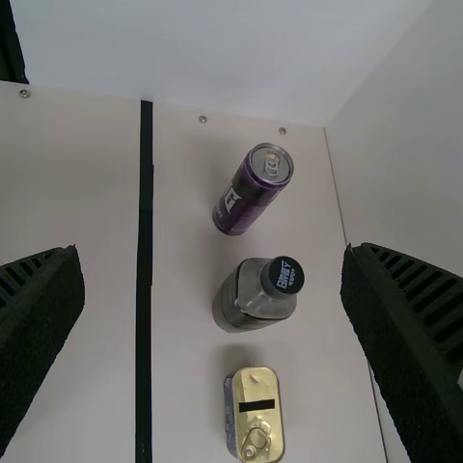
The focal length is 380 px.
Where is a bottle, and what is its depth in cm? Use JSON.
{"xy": [257, 296], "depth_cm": 37.8}
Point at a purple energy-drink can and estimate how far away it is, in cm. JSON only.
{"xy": [265, 171], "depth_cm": 42.0}
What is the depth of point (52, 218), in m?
0.474
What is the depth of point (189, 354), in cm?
46.4
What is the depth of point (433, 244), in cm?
45.1
